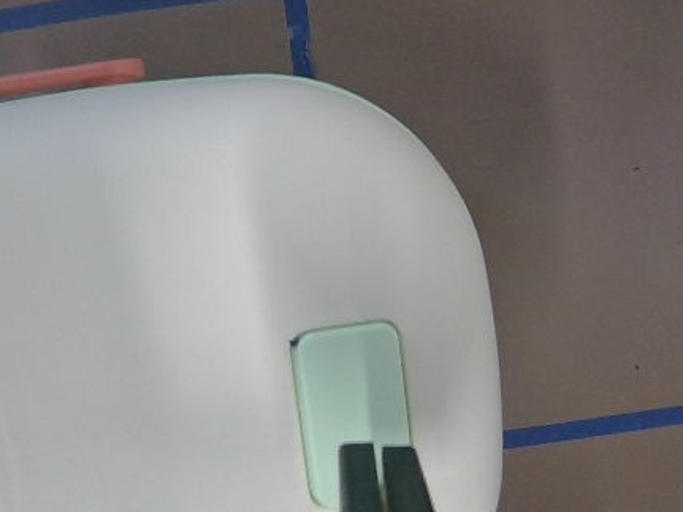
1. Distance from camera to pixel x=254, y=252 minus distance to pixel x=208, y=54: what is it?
-166 millimeters
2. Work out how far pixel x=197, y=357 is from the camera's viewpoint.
171 millimeters
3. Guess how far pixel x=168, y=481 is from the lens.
176 millimeters
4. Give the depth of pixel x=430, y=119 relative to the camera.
344 millimeters
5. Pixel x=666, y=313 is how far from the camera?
369 millimeters
